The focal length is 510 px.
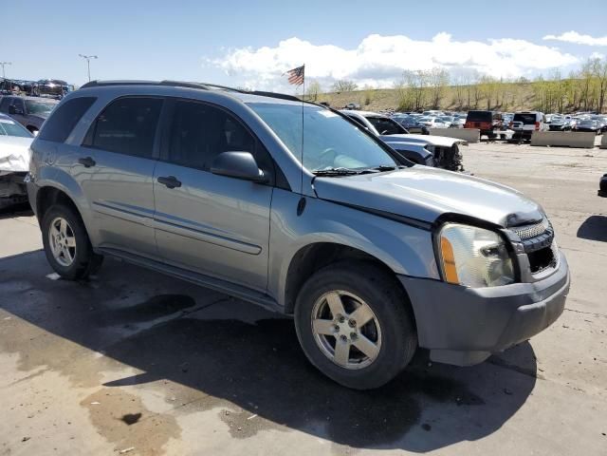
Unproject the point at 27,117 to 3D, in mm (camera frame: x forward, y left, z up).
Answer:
(15555, 8471, 3397)

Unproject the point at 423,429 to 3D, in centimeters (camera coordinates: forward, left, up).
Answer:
(286, -68, -114)

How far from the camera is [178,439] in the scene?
8.95 ft

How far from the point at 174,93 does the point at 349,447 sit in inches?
118

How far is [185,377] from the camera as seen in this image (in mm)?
3357

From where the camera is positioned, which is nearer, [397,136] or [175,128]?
[175,128]

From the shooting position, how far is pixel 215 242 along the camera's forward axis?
3750 millimetres

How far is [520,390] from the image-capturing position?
331cm

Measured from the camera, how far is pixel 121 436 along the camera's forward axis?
9.00 ft

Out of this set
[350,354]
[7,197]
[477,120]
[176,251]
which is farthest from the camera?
[477,120]

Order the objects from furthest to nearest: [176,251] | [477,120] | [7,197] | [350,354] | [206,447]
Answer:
[477,120] → [7,197] → [176,251] → [350,354] → [206,447]

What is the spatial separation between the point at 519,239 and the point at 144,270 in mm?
3929

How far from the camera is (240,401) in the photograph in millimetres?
3104

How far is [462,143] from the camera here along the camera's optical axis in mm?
10742

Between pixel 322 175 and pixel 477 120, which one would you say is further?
pixel 477 120

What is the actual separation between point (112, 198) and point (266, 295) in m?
1.80

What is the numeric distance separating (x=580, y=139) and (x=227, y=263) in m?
31.7

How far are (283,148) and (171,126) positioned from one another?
1138 mm

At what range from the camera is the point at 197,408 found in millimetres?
3006

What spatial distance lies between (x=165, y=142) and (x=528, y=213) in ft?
9.07

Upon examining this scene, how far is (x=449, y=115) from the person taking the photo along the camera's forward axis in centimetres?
6019

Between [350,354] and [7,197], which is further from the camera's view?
[7,197]

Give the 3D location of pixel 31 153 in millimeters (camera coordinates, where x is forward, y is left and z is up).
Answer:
(5129, 2755, 755)
